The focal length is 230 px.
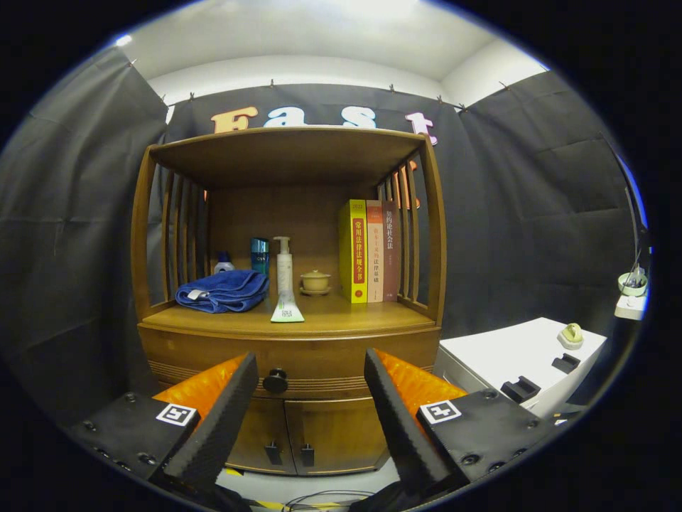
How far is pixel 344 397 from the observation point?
0.317 meters

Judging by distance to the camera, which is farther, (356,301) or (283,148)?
(356,301)

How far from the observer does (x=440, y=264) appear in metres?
0.350

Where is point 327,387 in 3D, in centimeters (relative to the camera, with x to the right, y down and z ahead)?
(-1.5, 23.6, 31.3)

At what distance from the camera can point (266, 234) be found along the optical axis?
652 millimetres

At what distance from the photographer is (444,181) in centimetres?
113.0

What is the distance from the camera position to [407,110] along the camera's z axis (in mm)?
1146

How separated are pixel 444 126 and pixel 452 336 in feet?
4.732

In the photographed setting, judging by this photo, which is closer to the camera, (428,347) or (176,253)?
(428,347)

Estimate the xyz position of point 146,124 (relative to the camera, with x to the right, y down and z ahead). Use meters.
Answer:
(-0.971, -0.830, 0.683)

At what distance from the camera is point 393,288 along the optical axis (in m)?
0.531

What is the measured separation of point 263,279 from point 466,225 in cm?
108.6

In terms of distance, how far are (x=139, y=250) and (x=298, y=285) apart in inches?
17.37

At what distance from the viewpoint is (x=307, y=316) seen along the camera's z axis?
1.334ft

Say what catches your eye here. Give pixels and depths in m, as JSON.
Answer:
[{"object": "drawer", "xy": [313, 360], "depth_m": 0.311}, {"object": "folded blue towel", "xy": [222, 290], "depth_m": 0.417}, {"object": "countertop", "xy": [349, 319], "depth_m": 0.391}, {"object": "small lidded cup", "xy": [315, 281], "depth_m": 0.603}, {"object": "pump bottle", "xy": [285, 281], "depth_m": 0.621}, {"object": "cabinet", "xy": [342, 427], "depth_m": 0.324}]

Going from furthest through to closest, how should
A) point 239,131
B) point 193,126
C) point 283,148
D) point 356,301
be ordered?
point 193,126 > point 356,301 > point 283,148 > point 239,131

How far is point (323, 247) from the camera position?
2.221 ft

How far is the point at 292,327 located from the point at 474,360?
413 mm
